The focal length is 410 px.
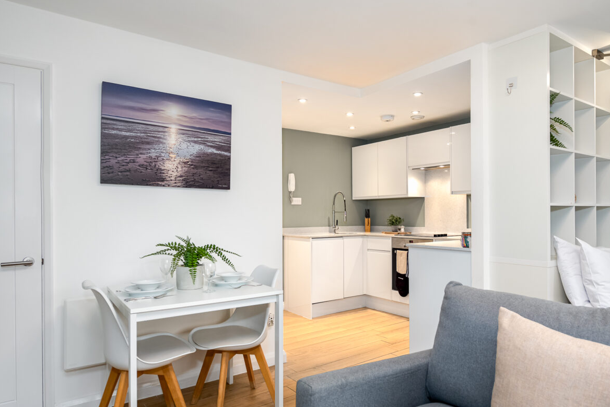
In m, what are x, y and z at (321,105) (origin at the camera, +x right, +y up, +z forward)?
(0.19, 1.04, 4.47)

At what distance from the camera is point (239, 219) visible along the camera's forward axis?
3400 millimetres

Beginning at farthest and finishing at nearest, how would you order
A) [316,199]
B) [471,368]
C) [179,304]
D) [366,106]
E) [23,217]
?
[316,199]
[366,106]
[23,217]
[179,304]
[471,368]

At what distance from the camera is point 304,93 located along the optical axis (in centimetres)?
407

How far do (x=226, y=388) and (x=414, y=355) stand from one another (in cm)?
186

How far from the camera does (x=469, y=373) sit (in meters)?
1.42

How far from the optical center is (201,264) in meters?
2.70

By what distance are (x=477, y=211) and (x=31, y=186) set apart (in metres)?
2.99

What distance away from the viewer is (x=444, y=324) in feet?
5.17

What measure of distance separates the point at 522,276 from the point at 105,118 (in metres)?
3.04

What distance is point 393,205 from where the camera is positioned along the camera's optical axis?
5.99m

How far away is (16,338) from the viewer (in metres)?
2.61

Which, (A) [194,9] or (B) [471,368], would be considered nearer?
(B) [471,368]

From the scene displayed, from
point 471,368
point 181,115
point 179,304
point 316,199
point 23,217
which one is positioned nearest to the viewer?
point 471,368

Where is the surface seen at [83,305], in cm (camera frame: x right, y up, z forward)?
(-139, -65, 272)

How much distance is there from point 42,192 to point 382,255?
361cm

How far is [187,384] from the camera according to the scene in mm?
3057

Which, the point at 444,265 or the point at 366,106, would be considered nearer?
the point at 444,265

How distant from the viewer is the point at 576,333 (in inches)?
46.8

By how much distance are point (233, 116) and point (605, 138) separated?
3.18 meters

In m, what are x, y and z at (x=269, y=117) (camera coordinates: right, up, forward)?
(-0.29, 0.72, 3.59)

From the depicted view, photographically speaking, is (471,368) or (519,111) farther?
(519,111)

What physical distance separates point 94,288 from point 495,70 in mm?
3006
